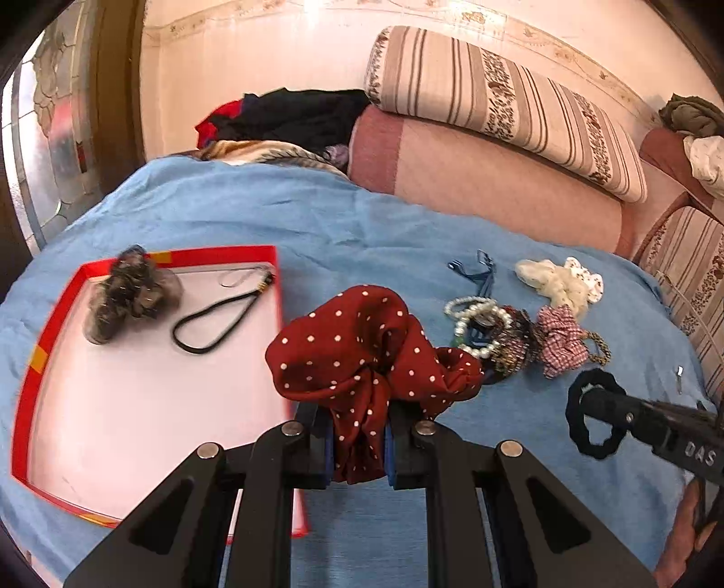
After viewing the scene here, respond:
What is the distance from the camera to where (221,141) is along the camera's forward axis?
1.717 feet

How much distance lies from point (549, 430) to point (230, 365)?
28.1 centimetres

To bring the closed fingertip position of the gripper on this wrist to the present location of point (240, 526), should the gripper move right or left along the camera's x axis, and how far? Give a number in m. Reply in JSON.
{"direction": "left", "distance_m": 0.025}

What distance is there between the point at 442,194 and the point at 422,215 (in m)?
0.108

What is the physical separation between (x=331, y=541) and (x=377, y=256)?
29.9 cm

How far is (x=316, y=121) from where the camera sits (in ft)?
1.838

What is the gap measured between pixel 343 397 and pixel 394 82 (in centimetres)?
54.4

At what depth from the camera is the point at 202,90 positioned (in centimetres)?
63.5

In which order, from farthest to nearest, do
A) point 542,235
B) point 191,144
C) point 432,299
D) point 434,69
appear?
point 191,144 → point 542,235 → point 434,69 → point 432,299

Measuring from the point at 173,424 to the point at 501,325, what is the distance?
305 millimetres

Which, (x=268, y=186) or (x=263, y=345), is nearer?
(x=263, y=345)

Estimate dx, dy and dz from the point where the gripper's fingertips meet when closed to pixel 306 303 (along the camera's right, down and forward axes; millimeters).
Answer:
(-50, -35, 128)

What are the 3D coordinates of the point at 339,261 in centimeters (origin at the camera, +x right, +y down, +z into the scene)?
(-2.3, -4.7, 31.5)

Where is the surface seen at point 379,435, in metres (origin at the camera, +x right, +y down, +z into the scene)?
(0.006, 0.041, 0.080)

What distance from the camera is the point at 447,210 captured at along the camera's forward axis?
21.17 inches

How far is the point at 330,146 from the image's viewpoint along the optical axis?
56.3 cm

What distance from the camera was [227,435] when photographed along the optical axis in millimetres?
157

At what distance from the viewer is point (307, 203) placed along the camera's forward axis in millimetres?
428

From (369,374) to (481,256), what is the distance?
330 millimetres

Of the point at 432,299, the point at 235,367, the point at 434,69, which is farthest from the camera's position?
the point at 434,69

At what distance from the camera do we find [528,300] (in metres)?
0.324

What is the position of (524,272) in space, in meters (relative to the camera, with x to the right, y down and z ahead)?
(0.226, -0.042, 0.333)

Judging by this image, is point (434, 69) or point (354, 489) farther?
point (434, 69)

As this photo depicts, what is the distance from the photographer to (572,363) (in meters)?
0.214

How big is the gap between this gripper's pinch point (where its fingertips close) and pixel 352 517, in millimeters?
98

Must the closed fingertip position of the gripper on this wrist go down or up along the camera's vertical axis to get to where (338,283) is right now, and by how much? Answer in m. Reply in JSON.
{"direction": "up", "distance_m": 0.054}

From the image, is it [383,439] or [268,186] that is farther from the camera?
[268,186]
